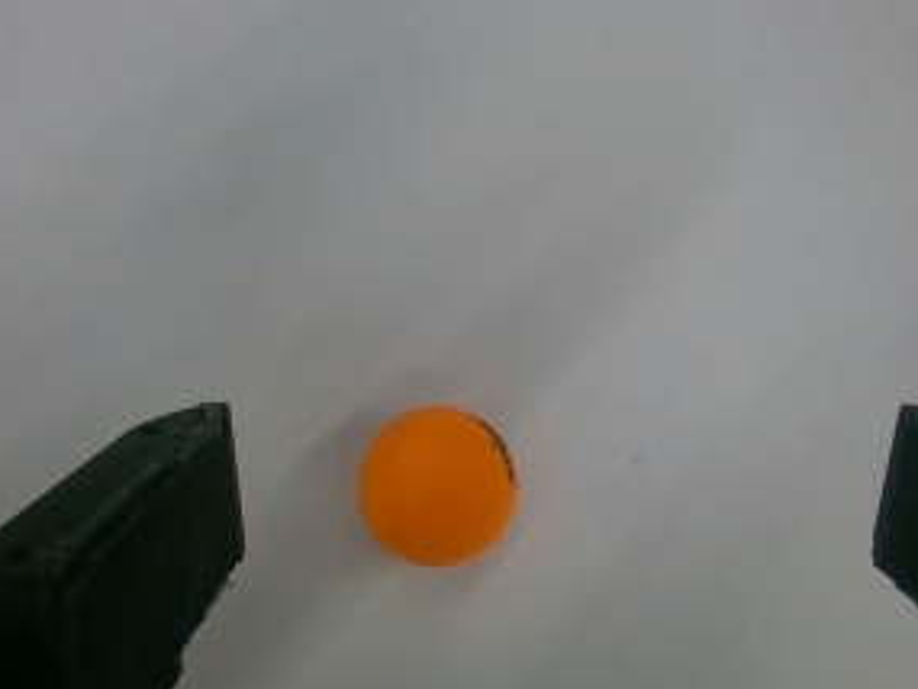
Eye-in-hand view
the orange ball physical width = 3.8 cm
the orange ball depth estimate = 16.6 cm
